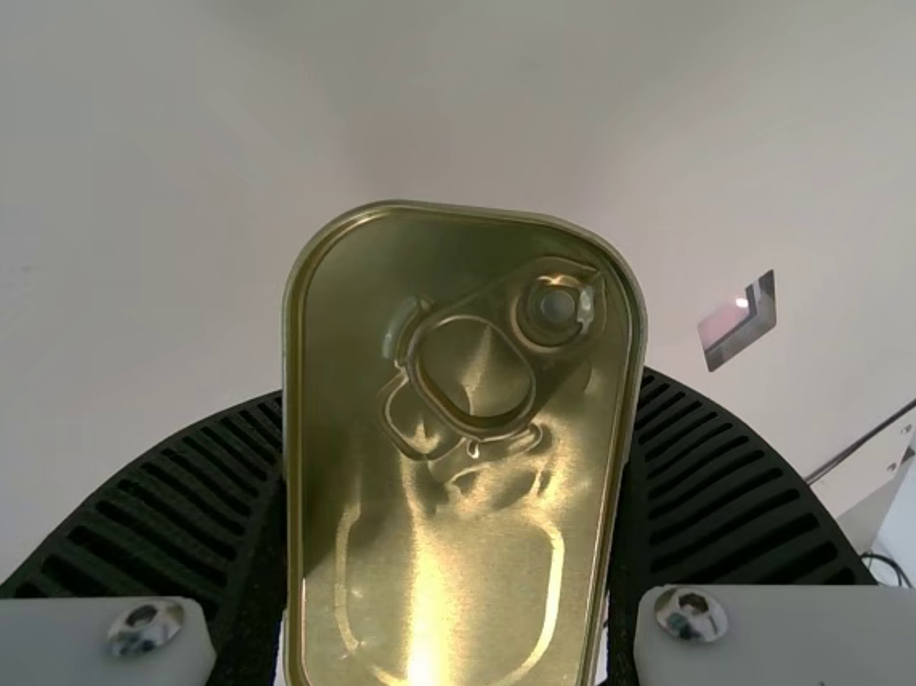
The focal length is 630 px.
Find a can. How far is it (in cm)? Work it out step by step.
Position in the image: (466, 343)
Edge pixels: (286, 466), (616, 499)
Span in pixels = √((616 - 286)² + (499 - 466)²) = 332 px
Real span ≈ 5.2 cm
Depth = focal length · real span / span in pixels = 630 · 5.2 / 332 = 9.9 cm
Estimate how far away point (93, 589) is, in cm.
7.8
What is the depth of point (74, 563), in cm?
7.9
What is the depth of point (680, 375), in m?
0.376
